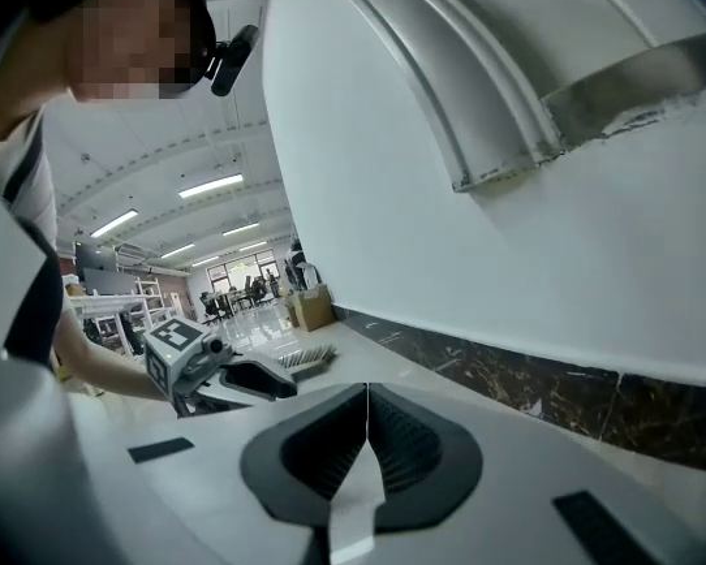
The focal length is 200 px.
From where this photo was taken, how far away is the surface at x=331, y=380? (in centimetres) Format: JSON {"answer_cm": 50.5}
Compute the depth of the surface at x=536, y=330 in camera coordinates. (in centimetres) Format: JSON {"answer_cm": 18.8}
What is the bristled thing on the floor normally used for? It looks like a brush or broom head, which is normally used for sweeping up dirt and dust.
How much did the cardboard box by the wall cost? The photo can't tell us that.
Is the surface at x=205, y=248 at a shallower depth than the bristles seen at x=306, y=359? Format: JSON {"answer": false}
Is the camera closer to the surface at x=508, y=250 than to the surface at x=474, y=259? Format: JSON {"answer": true}
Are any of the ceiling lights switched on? Yes, several of the ceiling lights are glowing.
